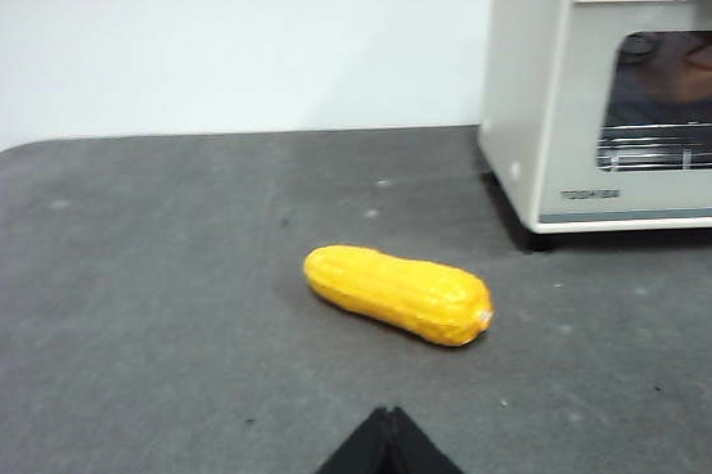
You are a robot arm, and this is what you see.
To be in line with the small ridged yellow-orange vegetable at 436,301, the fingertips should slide 2.7 cm right.
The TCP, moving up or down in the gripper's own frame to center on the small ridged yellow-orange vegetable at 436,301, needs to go 4.1 cm down.
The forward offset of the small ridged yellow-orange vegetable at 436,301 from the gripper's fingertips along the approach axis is 20.8 cm.
